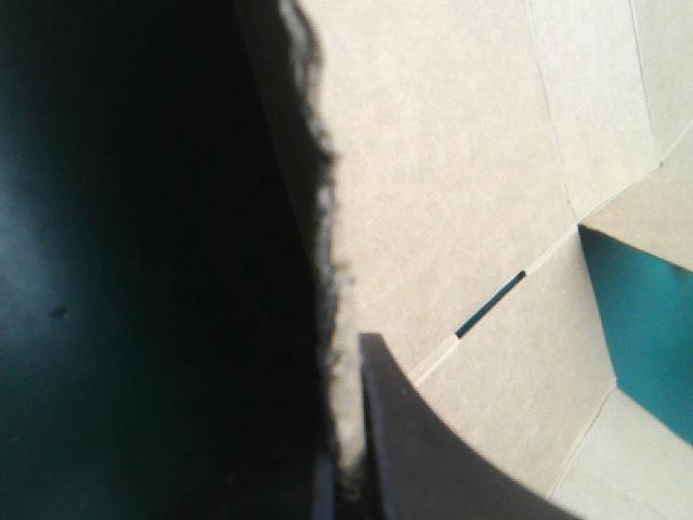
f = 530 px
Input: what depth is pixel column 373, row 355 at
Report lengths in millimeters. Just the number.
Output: 103
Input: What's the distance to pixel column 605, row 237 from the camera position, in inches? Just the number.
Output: 11.4
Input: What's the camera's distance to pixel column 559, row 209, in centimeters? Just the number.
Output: 28.5
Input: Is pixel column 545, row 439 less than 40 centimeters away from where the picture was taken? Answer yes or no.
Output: yes
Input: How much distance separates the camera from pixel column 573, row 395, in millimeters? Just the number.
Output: 298
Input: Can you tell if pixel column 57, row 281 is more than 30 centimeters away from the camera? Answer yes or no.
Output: no
